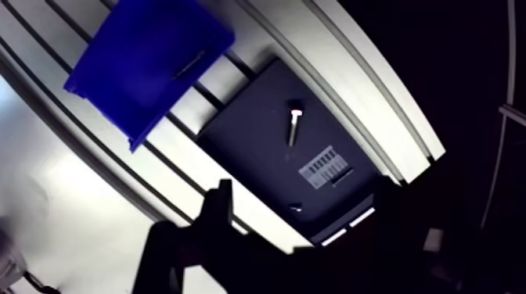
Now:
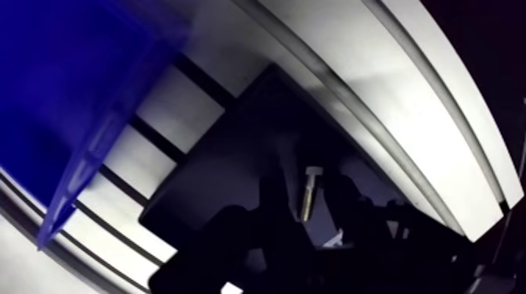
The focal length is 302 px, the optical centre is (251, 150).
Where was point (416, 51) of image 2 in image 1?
[357, 53]
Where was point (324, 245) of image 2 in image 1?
[303, 168]
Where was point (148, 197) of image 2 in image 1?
[196, 132]
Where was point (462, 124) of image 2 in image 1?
[390, 97]
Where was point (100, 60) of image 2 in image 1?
[180, 47]
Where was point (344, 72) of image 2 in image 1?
[314, 63]
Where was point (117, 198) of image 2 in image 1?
[175, 134]
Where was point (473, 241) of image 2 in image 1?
[409, 182]
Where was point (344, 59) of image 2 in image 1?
[315, 57]
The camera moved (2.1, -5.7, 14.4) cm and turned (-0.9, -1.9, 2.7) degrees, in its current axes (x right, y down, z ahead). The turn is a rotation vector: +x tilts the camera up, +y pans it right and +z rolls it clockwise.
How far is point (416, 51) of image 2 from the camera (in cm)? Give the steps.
Match in image 1: (357, 53)
Lens distortion: too large to triangulate
Depth by eye: about 15.7 cm
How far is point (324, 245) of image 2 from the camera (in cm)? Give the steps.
Match in image 1: (303, 168)
Lens distortion: too large to triangulate
Depth by eye: about 20.7 cm
